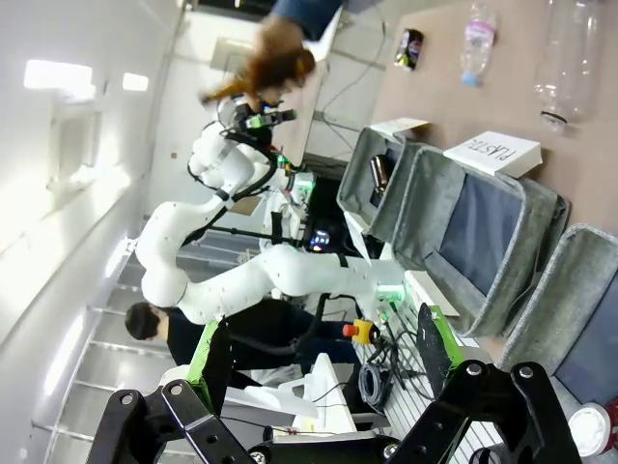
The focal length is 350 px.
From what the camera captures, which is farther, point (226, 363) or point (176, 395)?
point (226, 363)

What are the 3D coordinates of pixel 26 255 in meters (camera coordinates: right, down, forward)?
(-1.881, 0.114, 1.809)

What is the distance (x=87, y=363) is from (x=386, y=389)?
2.878m

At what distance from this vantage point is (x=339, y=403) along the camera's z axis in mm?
1009

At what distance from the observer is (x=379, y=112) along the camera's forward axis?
0.991 meters

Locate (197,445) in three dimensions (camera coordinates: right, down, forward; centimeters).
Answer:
(-2.8, 5.1, 7.4)

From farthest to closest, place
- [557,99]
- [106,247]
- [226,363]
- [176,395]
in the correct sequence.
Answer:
1. [106,247]
2. [557,99]
3. [226,363]
4. [176,395]

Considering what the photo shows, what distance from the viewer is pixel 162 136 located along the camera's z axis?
5.132 metres

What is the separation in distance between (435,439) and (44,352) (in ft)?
10.007

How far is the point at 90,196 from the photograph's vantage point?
2923 millimetres

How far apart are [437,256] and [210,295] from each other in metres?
0.541

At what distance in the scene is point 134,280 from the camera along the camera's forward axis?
406.4 cm

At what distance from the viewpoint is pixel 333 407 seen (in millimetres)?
1032

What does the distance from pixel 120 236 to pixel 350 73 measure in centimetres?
342.8

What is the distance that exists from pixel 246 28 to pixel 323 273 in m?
5.117

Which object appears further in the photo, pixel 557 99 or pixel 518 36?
pixel 518 36

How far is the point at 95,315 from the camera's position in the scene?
3184 millimetres

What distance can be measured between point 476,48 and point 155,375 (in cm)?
332.7

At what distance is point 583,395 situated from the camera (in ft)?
0.981

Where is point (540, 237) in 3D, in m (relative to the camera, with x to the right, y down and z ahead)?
(0.290, -0.001, 0.376)

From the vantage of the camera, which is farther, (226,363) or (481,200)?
(481,200)

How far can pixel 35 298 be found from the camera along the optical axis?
1.999 meters

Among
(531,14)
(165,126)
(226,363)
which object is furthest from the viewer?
(165,126)
